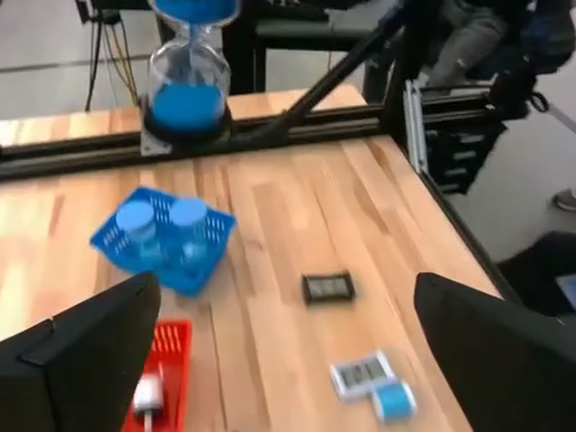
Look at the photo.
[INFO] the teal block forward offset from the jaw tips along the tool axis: 24.9 cm.
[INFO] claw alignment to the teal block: Right 15.1 cm, down 29.3 cm.
